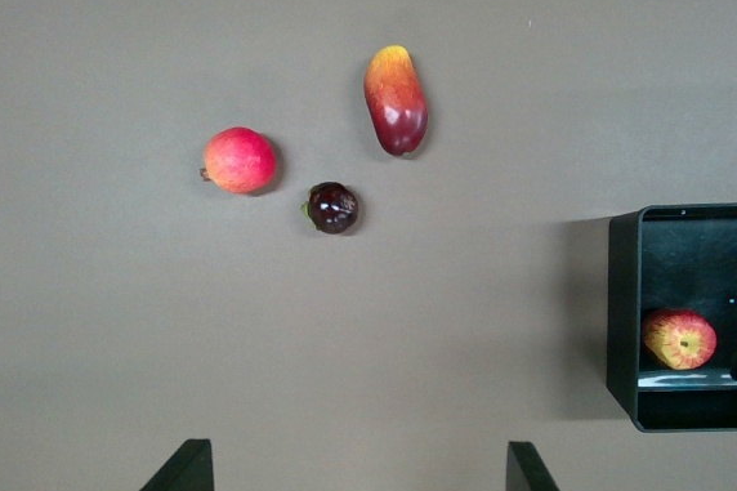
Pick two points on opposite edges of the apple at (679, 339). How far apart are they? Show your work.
True size ≈ 6.7 cm
Endpoints: (679, 309), (679, 369)
Apparent size = 369 - 309 = 60 px
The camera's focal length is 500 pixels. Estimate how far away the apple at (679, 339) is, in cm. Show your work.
Depth = focal length · true size / apparent size = 500 · 6.7 / 60 = 55.8 cm
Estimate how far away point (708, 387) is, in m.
0.626
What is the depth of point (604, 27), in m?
0.582
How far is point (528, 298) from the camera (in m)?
0.623
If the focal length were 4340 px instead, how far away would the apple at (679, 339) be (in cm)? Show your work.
Depth = focal length · true size / apparent size = 4340 · 6.7 / 60 = 484.6 cm
